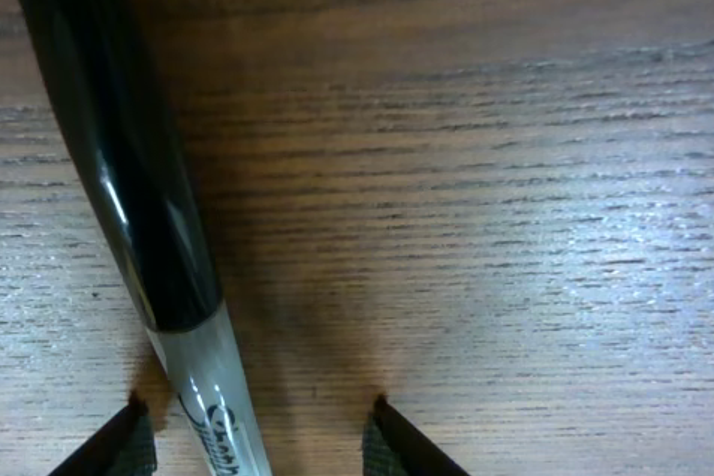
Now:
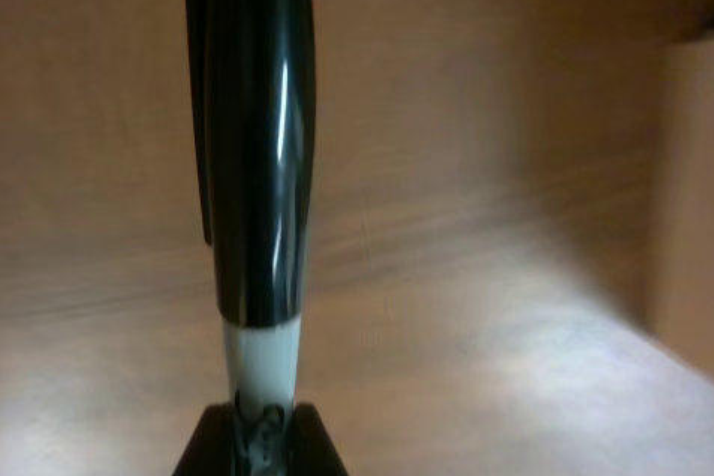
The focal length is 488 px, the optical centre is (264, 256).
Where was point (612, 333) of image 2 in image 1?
out of view
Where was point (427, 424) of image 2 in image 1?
[621, 470]
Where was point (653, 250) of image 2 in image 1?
out of view
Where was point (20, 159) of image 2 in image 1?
out of view
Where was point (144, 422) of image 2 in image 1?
out of view
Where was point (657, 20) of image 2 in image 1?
out of view
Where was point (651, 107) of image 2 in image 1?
out of view
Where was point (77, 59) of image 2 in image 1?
out of view
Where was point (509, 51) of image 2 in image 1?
out of view
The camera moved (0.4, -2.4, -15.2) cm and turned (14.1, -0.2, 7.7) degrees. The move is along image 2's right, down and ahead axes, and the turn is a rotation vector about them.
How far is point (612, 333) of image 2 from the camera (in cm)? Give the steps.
Match in image 1: out of view, so can't triangulate
Depth by eye: about 23.0 cm
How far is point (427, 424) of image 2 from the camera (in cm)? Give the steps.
Match in image 1: (621, 470)
Lens distortion: small
With the camera's turn undone = (621, 470) rotated by (-14.1, 0.2, -7.7) degrees = (713, 573)
Parallax in x = 713 - 427 = 286 px
Pixels from centre = 713 - 264 = 449 px
Depth = (focal length * move right - pixels from centre * move ahead) / parallax = (488 * 0.4 - 449 * (-15.2)) / 286 = (195.2 - (-6824.8)) / 286 = 7020 / 286 = 24.5 cm
